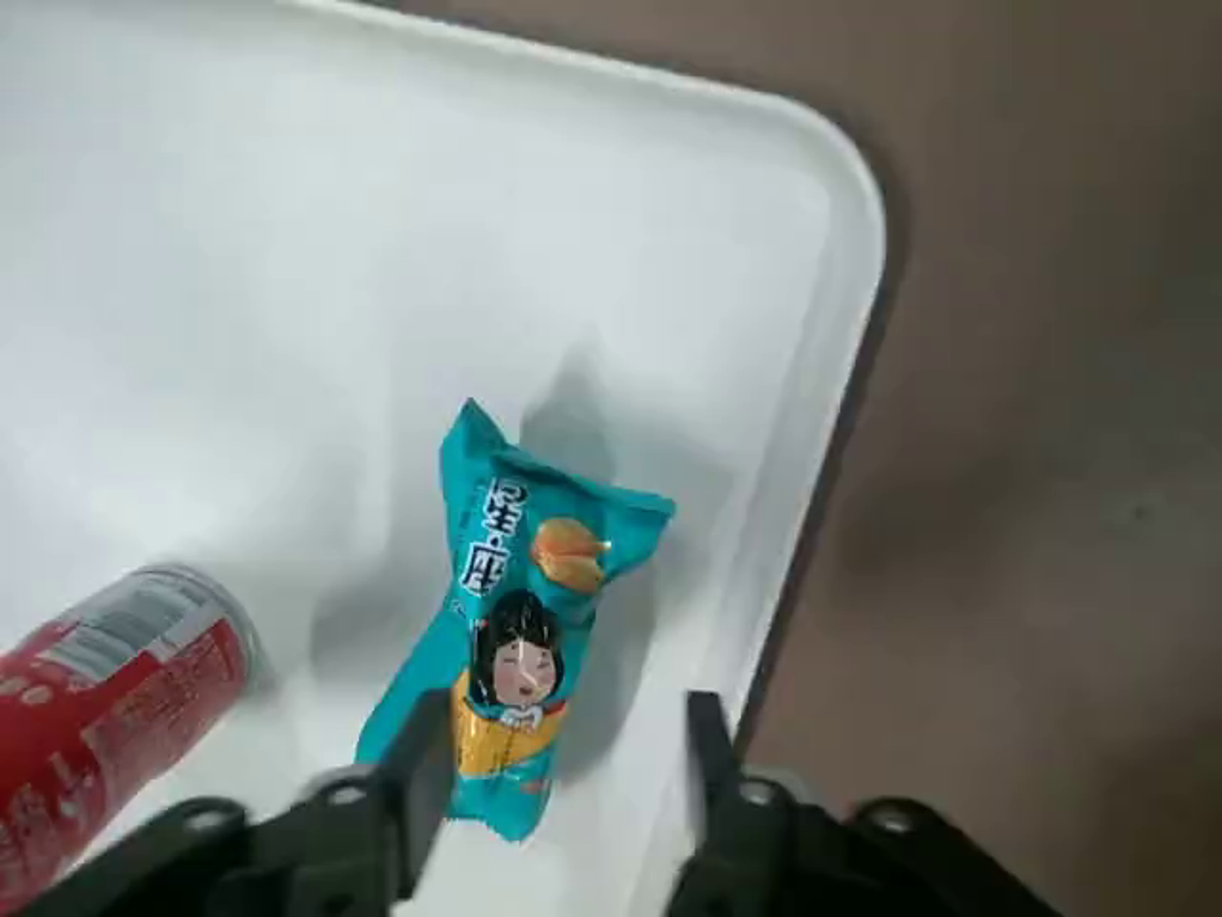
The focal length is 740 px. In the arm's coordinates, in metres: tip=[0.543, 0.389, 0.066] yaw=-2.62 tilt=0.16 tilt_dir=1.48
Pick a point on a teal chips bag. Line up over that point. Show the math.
Teal chips bag: at (520, 642)
Where the gripper would land: (588, 658)
Gap right in the picture ≈ -0.014 m
Gap up in the picture ≈ 0.010 m
Picture right, in the arm's axes = (cos(yaw), sin(yaw)) = (cos(-2.62), sin(-2.62)) = (-0.867, -0.498)
Picture up, in the arm's axes = (-sin(yaw), cos(yaw)) = (0.498, -0.867)
Move = gap right · picture right + gap up · picture up = -0.014 · (-0.867, -0.498) + 0.010 · (0.498, -0.867) = (0.017, -0.002) m
New position = tip + move = (0.543, 0.389) + (0.017, -0.002) = (0.560, 0.387) m
Distance to move = √(0.017² + (-0.002)²) = 0.017 m
Lined up to begin with (within 0.02 m)? 0.017 < 0.02, so yes
